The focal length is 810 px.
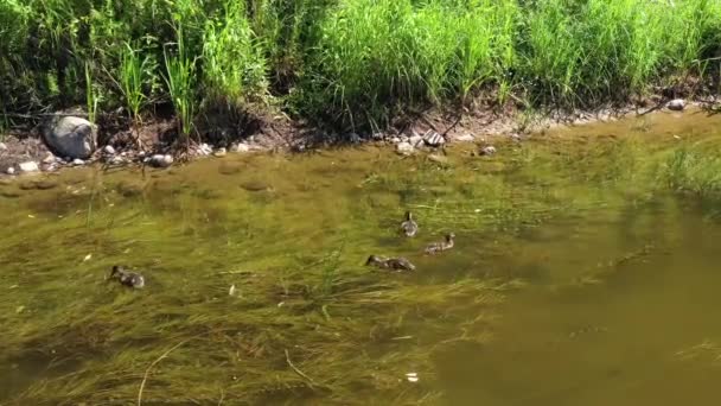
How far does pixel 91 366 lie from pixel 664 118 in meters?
6.50

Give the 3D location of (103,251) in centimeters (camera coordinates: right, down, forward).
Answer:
(-180, 34, 566)

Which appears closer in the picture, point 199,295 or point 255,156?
point 199,295

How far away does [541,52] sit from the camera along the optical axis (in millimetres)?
8367

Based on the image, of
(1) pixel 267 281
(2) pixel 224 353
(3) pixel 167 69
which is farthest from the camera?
(3) pixel 167 69

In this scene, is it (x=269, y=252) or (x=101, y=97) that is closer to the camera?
(x=269, y=252)

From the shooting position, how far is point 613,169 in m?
7.10

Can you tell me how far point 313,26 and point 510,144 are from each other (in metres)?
2.28

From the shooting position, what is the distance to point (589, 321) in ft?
14.9

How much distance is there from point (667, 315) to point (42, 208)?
4.76 meters

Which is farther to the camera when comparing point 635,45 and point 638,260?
point 635,45

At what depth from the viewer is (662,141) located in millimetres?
7863

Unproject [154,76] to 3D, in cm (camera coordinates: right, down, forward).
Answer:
(-193, -118, 758)

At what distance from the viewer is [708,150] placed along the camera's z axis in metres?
7.50

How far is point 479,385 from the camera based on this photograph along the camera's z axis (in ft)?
13.2

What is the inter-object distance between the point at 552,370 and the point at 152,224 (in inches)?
131

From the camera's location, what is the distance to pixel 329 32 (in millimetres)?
8016

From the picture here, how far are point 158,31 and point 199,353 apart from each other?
14.1 ft

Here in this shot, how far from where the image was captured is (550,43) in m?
8.44

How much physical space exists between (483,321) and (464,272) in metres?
0.65

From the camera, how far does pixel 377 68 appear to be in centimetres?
796

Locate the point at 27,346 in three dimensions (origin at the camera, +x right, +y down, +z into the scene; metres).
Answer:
(-1.84, 0.79, 4.48)

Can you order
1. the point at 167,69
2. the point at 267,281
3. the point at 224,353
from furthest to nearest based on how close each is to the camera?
the point at 167,69 > the point at 267,281 > the point at 224,353
